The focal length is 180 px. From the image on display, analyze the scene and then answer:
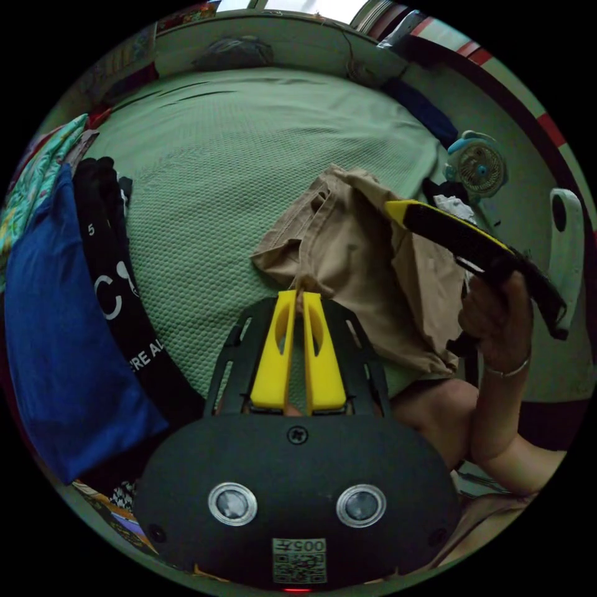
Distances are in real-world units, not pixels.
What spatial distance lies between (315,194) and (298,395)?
0.328m

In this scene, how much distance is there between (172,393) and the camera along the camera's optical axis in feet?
0.518

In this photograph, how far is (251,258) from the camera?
0.766ft

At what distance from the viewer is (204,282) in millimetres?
214

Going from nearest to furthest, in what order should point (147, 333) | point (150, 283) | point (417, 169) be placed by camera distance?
1. point (147, 333)
2. point (150, 283)
3. point (417, 169)

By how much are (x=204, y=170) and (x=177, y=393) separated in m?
0.349

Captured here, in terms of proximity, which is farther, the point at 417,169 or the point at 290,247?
the point at 417,169

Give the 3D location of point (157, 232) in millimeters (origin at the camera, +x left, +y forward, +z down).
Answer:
(214, 198, -105)

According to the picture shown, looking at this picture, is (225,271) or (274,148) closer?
(225,271)

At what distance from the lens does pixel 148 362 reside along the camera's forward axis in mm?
141

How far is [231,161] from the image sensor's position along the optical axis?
24.4 centimetres

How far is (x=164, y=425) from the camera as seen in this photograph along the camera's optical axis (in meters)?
0.137

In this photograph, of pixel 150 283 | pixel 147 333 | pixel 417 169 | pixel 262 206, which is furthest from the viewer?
pixel 417 169

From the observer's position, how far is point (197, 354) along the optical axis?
0.209 meters

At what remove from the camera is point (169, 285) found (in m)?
0.199

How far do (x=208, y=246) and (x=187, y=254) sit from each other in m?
0.032

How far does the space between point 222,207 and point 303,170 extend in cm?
17.3

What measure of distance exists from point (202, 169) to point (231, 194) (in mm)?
90

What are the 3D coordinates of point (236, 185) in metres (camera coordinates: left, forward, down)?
(0.106, 0.241, -0.196)

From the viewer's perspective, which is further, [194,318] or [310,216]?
[310,216]

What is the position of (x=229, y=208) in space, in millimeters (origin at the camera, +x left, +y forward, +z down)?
(109, 236, -147)

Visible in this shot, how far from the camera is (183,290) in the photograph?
0.672 feet

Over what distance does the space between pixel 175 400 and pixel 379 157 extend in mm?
669
